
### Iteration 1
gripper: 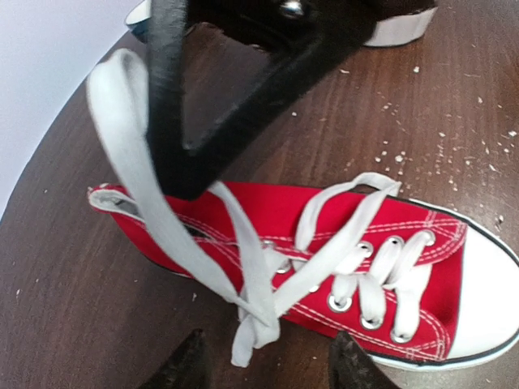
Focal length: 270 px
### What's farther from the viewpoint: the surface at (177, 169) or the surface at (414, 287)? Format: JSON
{"estimate": "surface at (414, 287)"}

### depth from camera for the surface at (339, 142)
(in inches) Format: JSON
{"estimate_in": 7.6}

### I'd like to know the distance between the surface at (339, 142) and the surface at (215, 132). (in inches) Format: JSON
{"estimate_in": 5.6}


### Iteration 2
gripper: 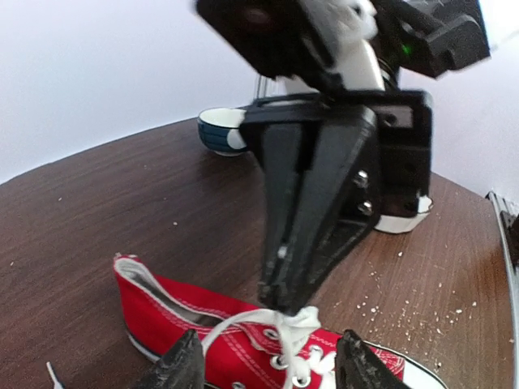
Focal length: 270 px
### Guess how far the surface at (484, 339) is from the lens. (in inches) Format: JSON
{"estimate_in": 7.9}

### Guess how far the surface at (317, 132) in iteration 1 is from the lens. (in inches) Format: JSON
{"estimate_in": 7.9}


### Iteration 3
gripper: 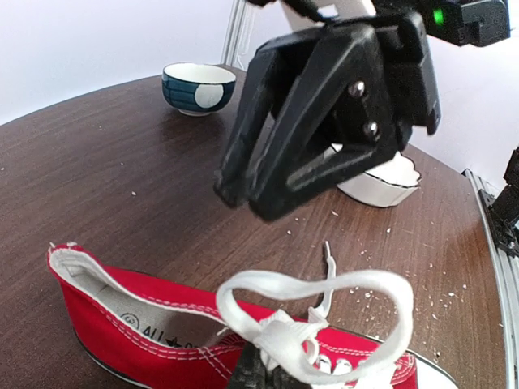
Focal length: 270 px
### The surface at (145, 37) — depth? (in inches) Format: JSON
{"estimate_in": 18.1}

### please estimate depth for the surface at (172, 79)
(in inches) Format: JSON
{"estimate_in": 13.0}

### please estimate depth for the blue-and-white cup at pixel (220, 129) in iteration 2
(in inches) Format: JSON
{"estimate_in": 16.0}


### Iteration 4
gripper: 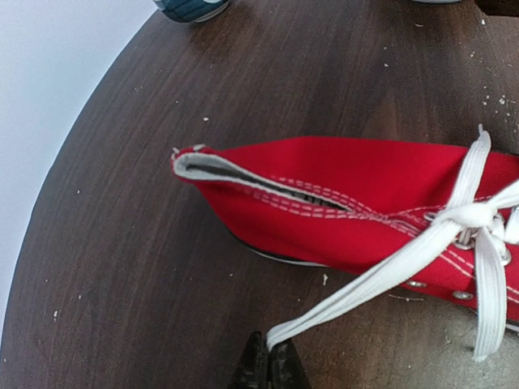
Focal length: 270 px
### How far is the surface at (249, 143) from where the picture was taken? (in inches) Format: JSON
{"estimate_in": 7.5}

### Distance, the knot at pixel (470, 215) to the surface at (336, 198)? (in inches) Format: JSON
{"estimate_in": 2.2}

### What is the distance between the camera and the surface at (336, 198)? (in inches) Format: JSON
{"estimate_in": 4.5}


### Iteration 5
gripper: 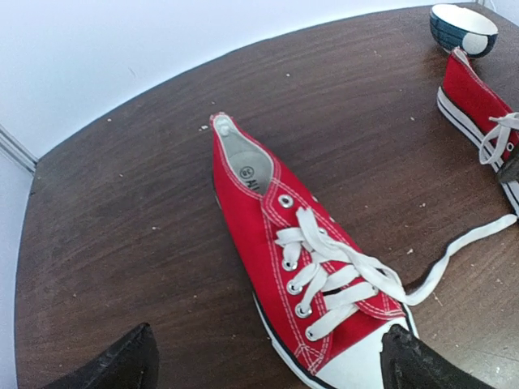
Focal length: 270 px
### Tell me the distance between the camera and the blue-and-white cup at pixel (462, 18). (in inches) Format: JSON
{"estimate_in": 11.6}

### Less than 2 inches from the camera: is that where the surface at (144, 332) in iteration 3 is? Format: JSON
{"estimate": false}


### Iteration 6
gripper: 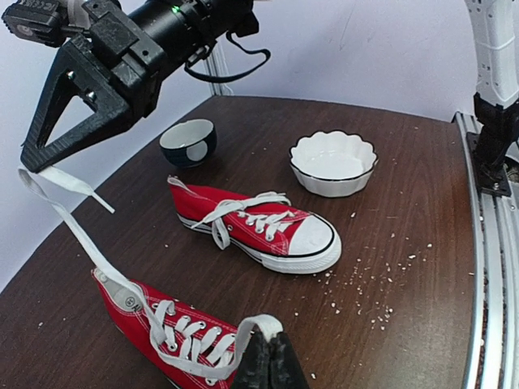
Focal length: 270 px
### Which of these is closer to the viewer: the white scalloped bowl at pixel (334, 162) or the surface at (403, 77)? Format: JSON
{"estimate": "white scalloped bowl at pixel (334, 162)"}

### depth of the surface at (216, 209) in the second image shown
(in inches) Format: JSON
{"estimate_in": 13.1}

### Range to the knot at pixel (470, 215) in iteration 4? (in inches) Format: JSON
{"estimate_in": 2.8}

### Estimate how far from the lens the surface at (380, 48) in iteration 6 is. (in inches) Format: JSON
{"estimate_in": 22.0}

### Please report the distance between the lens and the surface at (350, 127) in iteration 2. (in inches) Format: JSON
{"estimate_in": 4.0}

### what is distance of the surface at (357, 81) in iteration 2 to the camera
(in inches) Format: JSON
{"estimate_in": 4.5}

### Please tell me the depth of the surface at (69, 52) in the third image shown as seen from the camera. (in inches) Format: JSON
{"estimate_in": 13.2}

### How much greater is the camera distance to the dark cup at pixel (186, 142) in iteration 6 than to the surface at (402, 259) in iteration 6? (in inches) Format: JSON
{"estimate_in": 7.2}

